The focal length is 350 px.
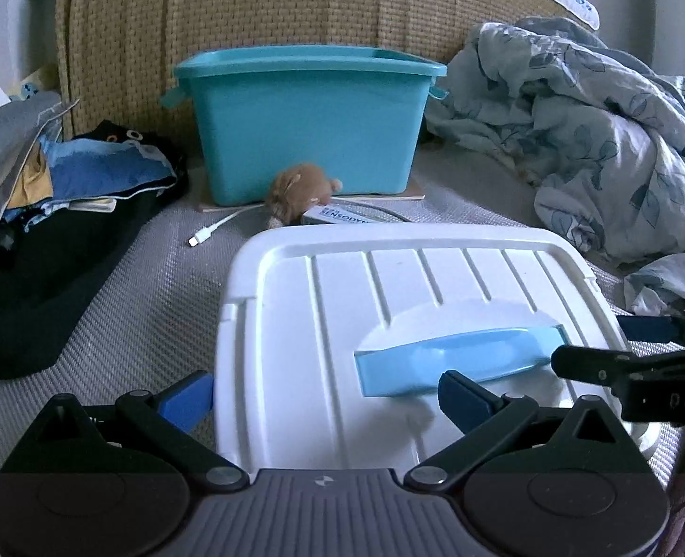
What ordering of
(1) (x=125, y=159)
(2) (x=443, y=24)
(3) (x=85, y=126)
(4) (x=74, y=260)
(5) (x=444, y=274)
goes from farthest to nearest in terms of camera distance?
(2) (x=443, y=24)
(3) (x=85, y=126)
(1) (x=125, y=159)
(4) (x=74, y=260)
(5) (x=444, y=274)

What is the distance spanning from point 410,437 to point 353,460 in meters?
0.027

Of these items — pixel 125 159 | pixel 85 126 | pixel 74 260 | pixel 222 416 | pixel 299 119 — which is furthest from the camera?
pixel 85 126

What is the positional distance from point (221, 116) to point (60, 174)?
18.2cm

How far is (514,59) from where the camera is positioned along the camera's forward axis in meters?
0.342

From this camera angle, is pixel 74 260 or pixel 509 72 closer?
pixel 74 260

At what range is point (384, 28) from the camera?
0.468 meters

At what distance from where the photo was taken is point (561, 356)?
153mm

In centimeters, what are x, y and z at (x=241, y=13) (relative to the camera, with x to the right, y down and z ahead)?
(-14.4, -39.7, 40.0)

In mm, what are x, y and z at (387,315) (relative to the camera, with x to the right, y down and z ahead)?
(22, 18, 172)

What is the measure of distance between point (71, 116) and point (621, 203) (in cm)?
76.2

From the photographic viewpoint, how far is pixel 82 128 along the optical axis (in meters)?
0.407

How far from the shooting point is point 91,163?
29.6 cm

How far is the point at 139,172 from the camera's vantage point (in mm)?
323

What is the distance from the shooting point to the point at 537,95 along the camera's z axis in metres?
0.365

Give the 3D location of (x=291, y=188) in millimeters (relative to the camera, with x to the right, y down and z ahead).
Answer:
(-42, -77, 290)

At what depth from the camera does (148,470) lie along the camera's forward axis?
0.054 m

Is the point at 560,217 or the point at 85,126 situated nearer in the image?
the point at 560,217

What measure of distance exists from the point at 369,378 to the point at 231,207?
263 mm

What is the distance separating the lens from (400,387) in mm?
151

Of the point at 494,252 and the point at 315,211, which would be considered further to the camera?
the point at 315,211

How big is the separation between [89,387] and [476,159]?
51.0 cm

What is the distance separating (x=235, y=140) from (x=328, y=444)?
0.273 m
